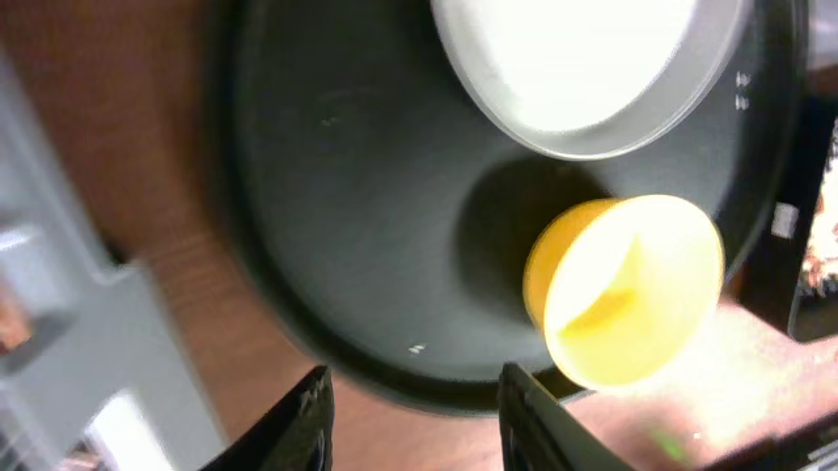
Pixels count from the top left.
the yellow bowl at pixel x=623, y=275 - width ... 11.9 cm
